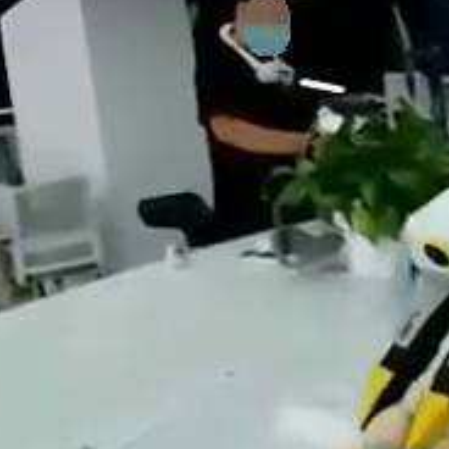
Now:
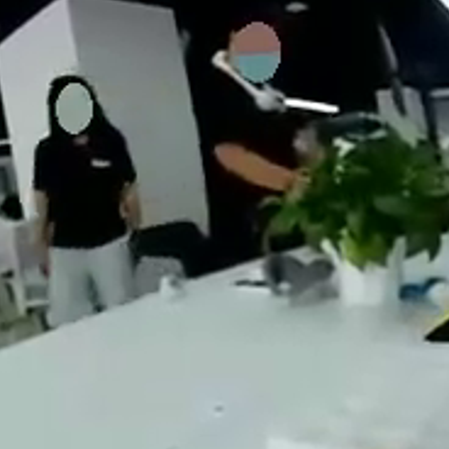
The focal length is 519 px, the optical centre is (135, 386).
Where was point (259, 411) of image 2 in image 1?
[271, 378]
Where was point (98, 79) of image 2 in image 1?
[105, 49]
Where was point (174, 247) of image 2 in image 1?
[178, 219]
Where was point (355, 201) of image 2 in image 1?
[369, 173]
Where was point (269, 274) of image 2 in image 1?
[277, 246]
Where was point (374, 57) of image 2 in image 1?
[387, 38]
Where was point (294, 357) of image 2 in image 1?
[304, 327]
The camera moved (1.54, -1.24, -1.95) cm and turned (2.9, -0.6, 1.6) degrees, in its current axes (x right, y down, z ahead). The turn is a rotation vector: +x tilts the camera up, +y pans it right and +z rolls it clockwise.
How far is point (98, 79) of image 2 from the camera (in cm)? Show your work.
Match in image 1: (105, 49)
Lens distortion: too large to triangulate
Depth ≈ 301.9 cm
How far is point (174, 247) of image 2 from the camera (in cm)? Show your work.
Match in image 1: (178, 219)
Lens distortion: too large to triangulate
Depth ≈ 210.6 cm
